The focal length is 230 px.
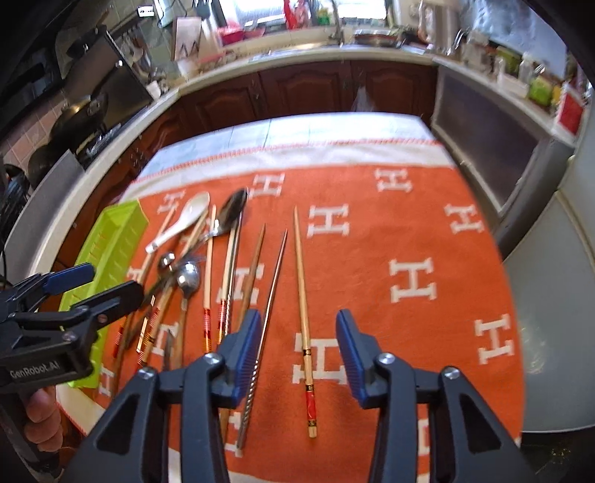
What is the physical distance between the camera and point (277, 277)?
0.733ft

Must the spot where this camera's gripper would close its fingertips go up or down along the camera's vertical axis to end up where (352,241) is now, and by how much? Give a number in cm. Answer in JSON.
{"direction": "up", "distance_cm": 5.2}

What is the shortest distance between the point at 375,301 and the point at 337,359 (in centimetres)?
6.2

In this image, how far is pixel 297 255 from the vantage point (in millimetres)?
231

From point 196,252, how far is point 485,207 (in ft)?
2.57

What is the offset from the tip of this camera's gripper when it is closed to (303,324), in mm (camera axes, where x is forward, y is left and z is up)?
(61, -3, -22)

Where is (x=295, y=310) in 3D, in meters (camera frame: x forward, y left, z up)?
(0.203, 0.002, -0.049)

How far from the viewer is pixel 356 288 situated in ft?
0.67

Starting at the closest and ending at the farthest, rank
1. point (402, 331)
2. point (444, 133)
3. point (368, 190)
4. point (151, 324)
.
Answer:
point (402, 331) < point (151, 324) < point (368, 190) < point (444, 133)

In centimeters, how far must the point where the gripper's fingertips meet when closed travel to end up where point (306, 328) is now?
6.4

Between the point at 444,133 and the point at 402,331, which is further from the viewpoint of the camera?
the point at 444,133

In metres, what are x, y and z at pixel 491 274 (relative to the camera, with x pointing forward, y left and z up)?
(0.180, -0.210, -0.020)

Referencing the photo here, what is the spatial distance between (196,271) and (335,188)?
0.20 m

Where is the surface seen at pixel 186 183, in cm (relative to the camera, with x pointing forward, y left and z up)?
(35.2, 19.5, 12.8)

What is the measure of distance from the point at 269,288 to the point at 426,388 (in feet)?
0.57

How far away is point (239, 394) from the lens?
0.07m

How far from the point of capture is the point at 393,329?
0.18 m

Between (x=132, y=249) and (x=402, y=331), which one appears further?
(x=132, y=249)

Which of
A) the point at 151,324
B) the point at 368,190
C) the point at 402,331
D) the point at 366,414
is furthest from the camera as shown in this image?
the point at 368,190

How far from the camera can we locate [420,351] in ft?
0.53

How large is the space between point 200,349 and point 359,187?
0.858ft

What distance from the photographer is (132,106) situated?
2.008ft

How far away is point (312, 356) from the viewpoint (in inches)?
7.02

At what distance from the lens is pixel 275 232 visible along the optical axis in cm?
25.6

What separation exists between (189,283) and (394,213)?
0.798 feet

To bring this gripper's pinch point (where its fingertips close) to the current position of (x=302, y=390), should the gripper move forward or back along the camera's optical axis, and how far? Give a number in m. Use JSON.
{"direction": "forward", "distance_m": 0.034}

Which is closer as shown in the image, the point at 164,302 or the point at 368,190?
the point at 164,302
